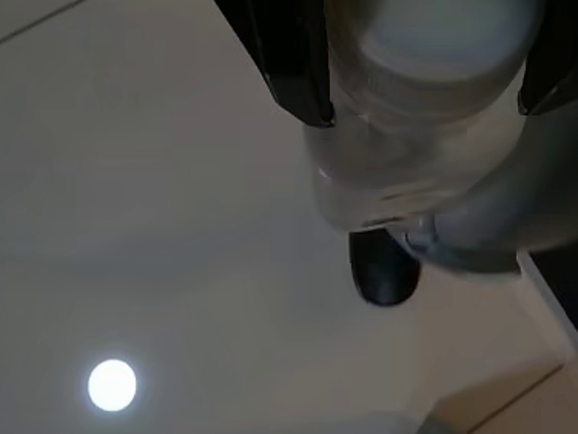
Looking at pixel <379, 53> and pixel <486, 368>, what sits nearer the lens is pixel <379, 53>.
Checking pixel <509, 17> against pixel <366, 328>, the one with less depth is pixel <509, 17>.
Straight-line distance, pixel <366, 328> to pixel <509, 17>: 52 centimeters.
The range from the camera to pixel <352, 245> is 59 centimeters.
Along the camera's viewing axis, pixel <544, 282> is 58 centimeters out.
